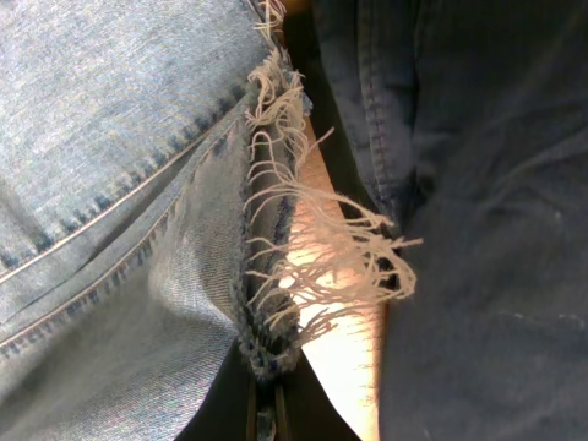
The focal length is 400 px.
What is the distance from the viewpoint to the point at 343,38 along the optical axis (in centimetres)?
18.1

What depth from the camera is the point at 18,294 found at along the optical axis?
23.6 cm

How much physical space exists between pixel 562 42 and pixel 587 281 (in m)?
0.108

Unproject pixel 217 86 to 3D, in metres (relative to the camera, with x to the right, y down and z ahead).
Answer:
(-0.042, -0.073, 0.212)

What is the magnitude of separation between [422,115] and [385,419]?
0.182 meters

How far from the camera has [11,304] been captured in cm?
23.8

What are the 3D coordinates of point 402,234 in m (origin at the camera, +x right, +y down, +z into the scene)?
(0.051, 0.007, 0.195)

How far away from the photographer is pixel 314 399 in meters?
0.063

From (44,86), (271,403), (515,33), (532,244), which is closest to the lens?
(271,403)

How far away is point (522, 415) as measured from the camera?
0.744 feet

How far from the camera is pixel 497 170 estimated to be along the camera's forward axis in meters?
0.175

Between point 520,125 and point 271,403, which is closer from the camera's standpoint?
point 271,403

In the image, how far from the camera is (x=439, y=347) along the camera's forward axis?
0.696 feet

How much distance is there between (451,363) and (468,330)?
2.4cm

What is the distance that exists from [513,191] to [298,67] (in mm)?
115

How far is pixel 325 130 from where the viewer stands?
20.8cm

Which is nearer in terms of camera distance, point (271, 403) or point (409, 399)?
point (271, 403)

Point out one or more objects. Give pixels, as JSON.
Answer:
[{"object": "frayed hem", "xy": [279, 245]}]
